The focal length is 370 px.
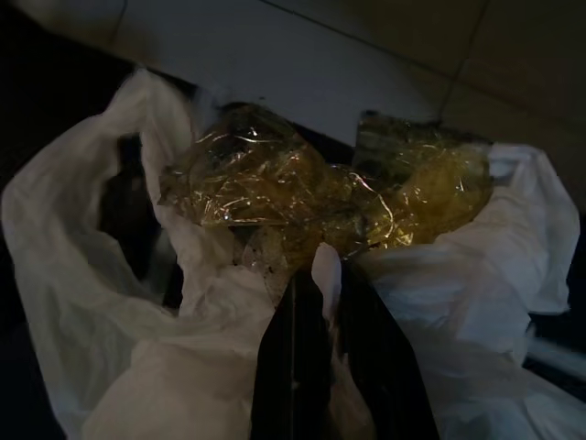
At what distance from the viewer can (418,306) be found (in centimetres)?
10.7

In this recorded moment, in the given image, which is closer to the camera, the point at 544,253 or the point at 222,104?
the point at 544,253

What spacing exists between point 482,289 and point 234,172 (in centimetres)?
8.3

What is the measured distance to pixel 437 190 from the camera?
0.126 m

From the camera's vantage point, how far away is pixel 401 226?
0.120 meters

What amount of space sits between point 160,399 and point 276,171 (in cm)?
6.9

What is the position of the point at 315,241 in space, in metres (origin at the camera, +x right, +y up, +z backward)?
(0.006, -0.008, -0.112)

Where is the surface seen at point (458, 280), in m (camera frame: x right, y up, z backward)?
(0.049, -0.019, -0.110)

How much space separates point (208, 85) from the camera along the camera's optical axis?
27.08 inches

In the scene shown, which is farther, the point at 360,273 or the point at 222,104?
the point at 222,104

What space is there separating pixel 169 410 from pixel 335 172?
3.24 inches

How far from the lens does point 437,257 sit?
0.371 ft

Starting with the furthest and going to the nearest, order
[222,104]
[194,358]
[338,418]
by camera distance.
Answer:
[222,104]
[194,358]
[338,418]

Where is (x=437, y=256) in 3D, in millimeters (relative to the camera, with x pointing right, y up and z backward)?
(44, -13, -113)

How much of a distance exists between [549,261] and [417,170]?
0.053 m

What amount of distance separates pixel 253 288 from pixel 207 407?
38mm

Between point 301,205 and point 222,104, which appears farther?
point 222,104

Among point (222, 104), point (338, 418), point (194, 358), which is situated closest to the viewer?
point (338, 418)

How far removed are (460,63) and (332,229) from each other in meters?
0.701

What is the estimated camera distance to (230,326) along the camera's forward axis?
11.3cm

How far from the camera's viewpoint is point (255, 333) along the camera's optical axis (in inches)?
4.30

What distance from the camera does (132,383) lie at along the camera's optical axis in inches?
3.86

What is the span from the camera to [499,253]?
11.4 cm
